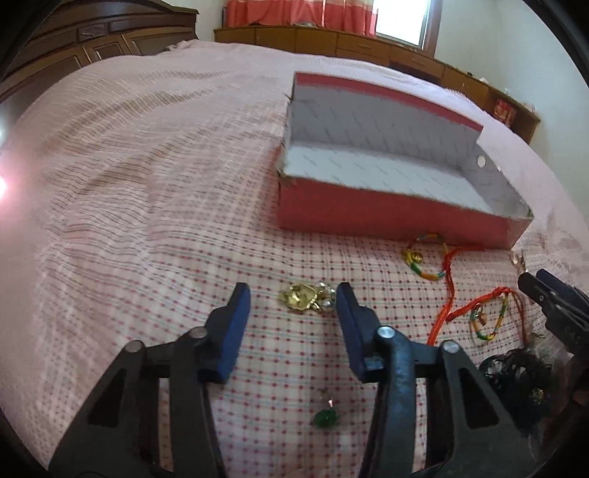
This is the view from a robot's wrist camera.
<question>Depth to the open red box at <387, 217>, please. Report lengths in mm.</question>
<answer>156 mm</answer>
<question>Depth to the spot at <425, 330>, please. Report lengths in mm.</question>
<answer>118 mm</answer>
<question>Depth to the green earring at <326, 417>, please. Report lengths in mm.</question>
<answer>88 mm</answer>
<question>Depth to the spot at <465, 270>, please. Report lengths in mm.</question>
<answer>149 mm</answer>
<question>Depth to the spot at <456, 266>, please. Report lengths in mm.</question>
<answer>151 mm</answer>
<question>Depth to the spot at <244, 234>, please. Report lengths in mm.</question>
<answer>158 mm</answer>
